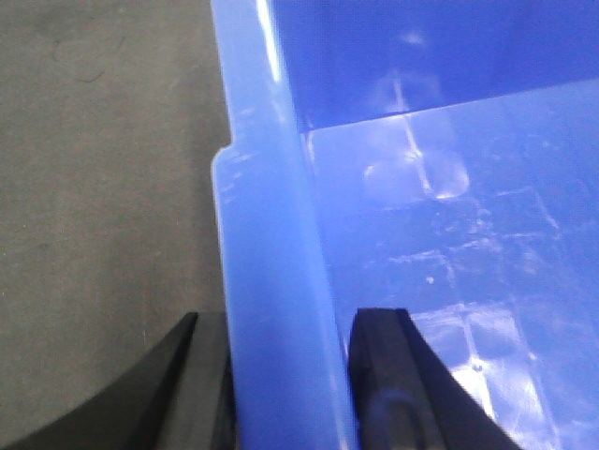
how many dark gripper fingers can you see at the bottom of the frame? There are two gripper fingers visible.
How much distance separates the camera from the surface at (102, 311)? Roughly 0.441 m
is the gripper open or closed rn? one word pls Open
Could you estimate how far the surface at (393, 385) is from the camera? Roughly 0.079 m
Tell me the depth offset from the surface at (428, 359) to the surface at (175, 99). Roughly 0.478 m
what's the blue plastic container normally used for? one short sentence It's normally used for holding and storing items.
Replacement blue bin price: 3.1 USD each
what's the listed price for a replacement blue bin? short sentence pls A replacement blue bin costs 3.1 USD.
